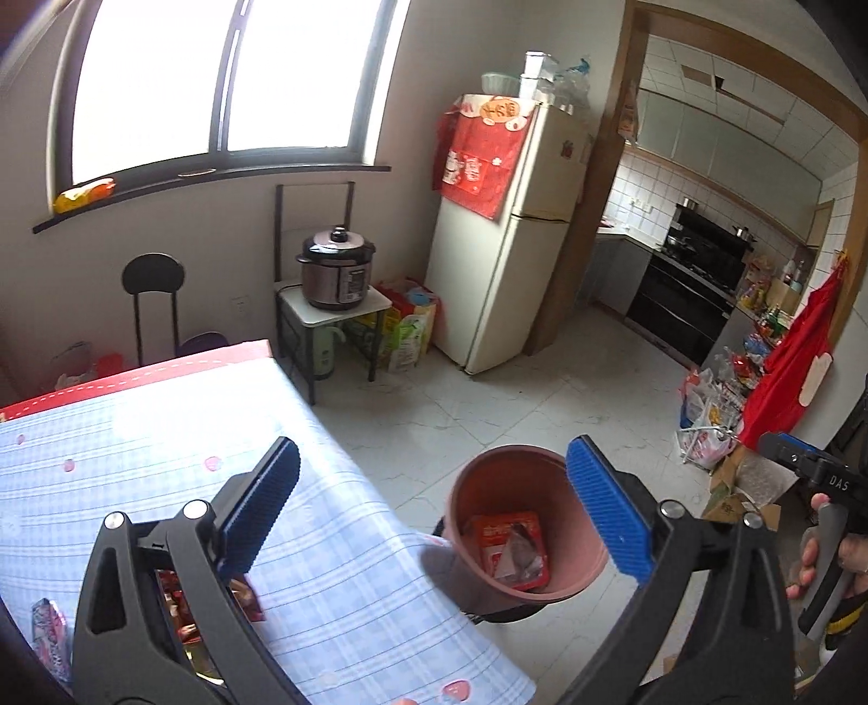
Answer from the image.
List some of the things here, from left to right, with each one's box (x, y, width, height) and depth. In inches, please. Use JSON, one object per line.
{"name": "electric pressure cooker", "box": [297, 227, 78, 83], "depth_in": 43.0}
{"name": "white refrigerator", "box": [425, 106, 167, 268], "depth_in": 57.3}
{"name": "red refrigerator cover", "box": [440, 95, 97, 125], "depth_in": 48.0}
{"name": "brown plastic bucket", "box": [444, 445, 164, 170], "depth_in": 20.0}
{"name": "red snack wrapper", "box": [468, 511, 82, 80], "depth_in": 18.3}
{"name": "black gas stove", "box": [627, 207, 123, 157], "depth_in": 90.9}

